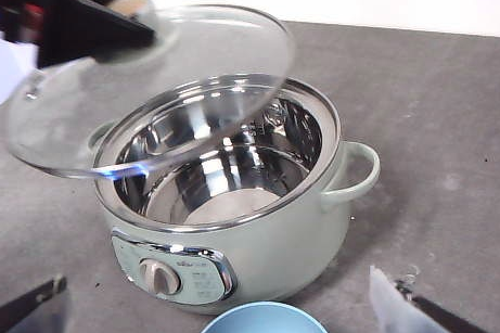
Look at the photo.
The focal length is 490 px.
Along the tool's pointing axis, how far past the tip is the lid at (x=73, y=106)?
0.330 m

In image terms, is the lid at (x=73, y=106) left of the end effector?
yes

